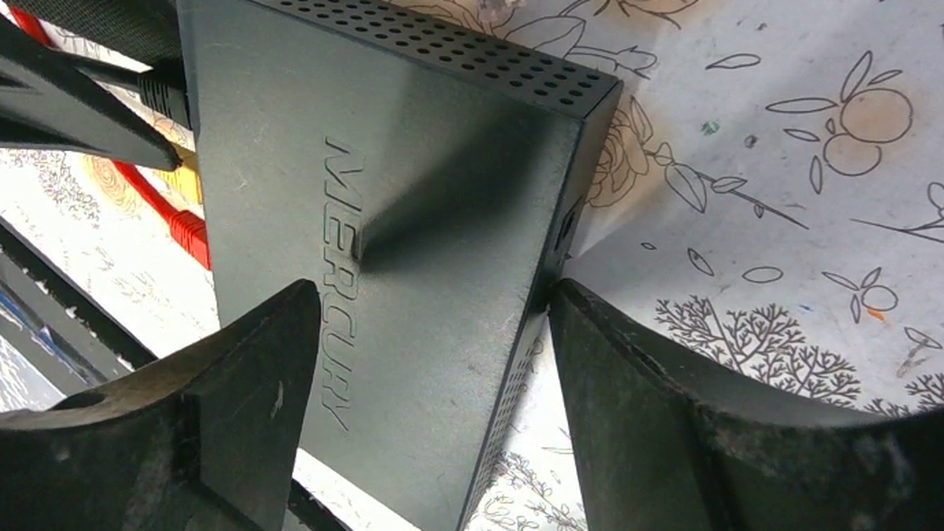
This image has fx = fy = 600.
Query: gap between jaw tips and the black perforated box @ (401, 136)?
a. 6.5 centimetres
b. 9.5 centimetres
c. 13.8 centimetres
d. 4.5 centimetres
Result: d.
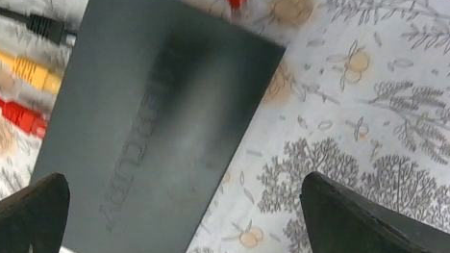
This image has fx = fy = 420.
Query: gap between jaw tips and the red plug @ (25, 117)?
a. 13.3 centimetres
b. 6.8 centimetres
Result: a.
